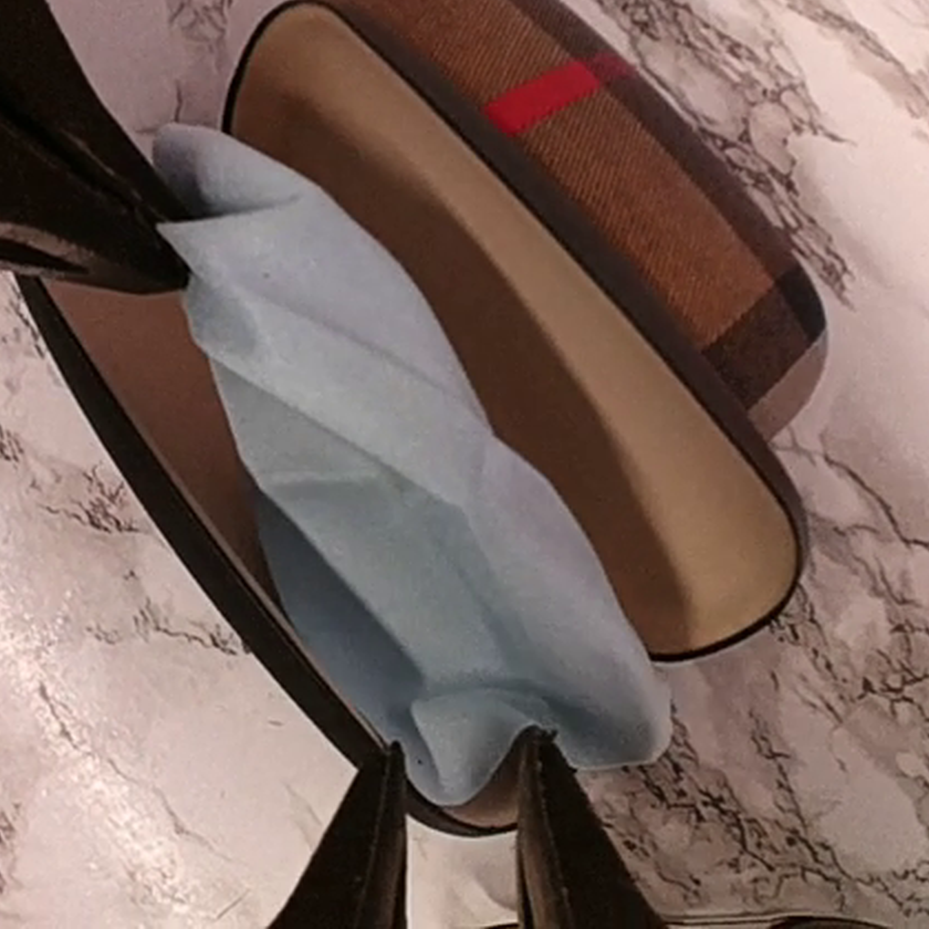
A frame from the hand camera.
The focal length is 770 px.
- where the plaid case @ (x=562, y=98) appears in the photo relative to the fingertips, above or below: above
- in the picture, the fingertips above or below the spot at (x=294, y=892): above
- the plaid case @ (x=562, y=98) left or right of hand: right
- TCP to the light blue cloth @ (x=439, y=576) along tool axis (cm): 2.4
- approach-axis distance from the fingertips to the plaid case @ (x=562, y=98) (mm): 110
